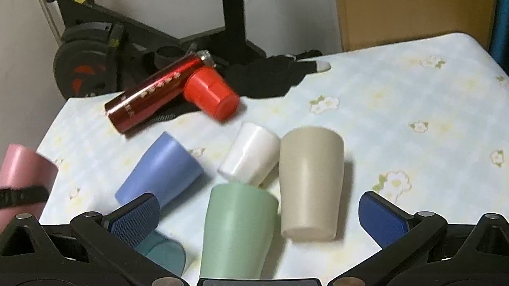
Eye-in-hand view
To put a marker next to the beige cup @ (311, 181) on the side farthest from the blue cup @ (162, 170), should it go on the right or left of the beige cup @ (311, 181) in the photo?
right
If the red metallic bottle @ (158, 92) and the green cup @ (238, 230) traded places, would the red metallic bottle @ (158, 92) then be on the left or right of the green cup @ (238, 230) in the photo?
right
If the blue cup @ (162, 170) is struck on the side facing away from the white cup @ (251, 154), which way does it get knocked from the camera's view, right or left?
right
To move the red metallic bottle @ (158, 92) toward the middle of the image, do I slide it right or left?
right
